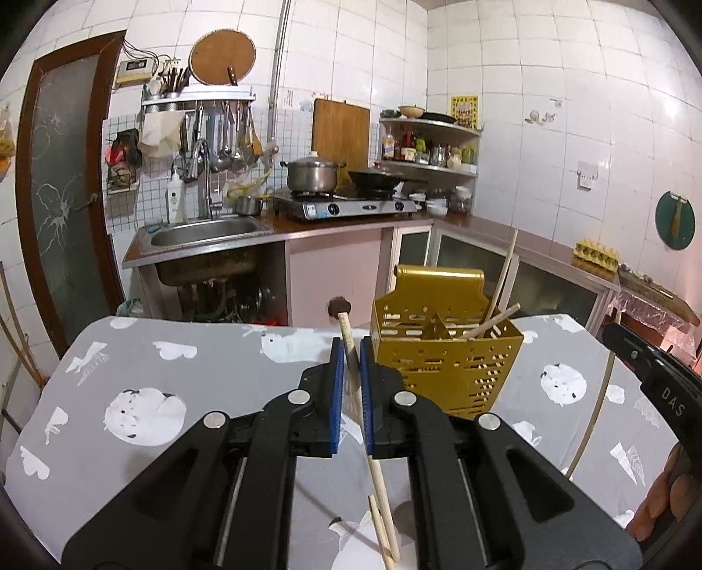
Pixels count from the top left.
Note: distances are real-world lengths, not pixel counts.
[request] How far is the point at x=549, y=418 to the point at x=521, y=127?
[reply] About 1.891 meters
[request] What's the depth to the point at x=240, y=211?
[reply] About 1.302 meters
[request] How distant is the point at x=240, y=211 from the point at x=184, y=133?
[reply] About 0.522 meters
